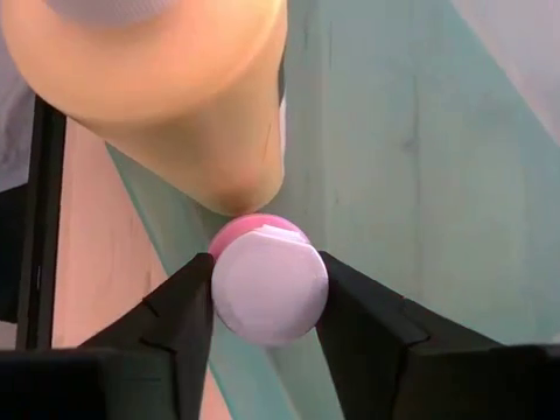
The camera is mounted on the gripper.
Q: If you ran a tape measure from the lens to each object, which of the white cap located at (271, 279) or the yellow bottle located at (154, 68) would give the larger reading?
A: the white cap
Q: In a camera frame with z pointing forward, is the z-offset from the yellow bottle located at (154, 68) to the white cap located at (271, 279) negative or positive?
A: positive
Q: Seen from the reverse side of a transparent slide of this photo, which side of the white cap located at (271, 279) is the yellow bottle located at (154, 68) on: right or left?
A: right
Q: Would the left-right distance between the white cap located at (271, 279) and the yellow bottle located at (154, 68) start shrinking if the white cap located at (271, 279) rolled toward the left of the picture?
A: yes
